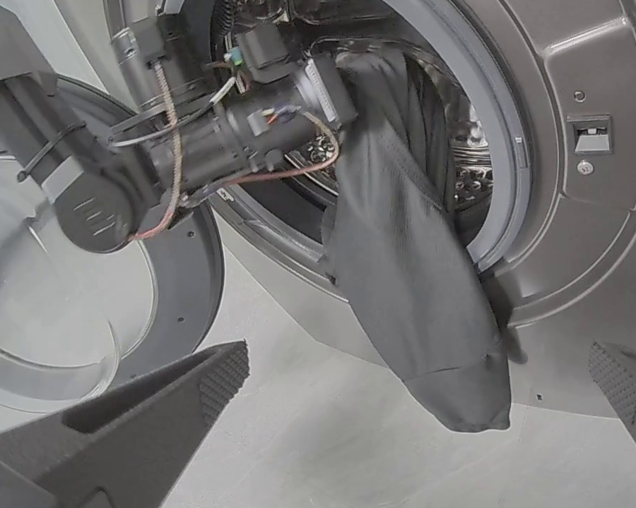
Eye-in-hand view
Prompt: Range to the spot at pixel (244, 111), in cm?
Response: 22.8

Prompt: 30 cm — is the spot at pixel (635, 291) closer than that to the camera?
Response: yes

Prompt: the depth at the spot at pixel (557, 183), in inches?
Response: 6.7

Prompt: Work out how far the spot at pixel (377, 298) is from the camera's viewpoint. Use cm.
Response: 31.8

